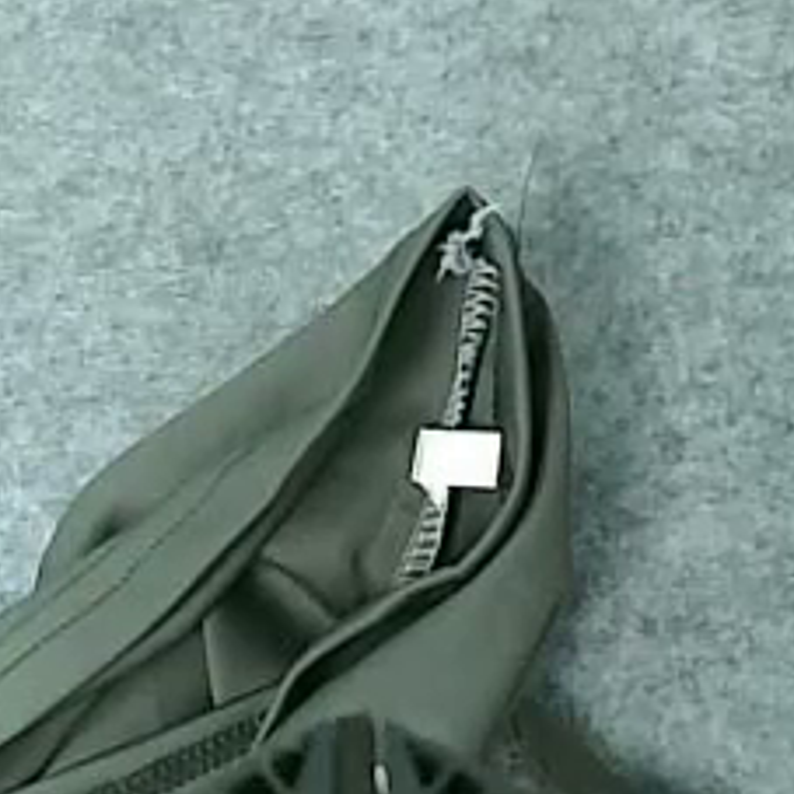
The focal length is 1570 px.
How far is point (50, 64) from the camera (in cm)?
37.0
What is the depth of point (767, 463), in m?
0.325
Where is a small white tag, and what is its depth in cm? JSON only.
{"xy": [449, 456], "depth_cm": 30.3}
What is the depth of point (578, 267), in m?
0.340
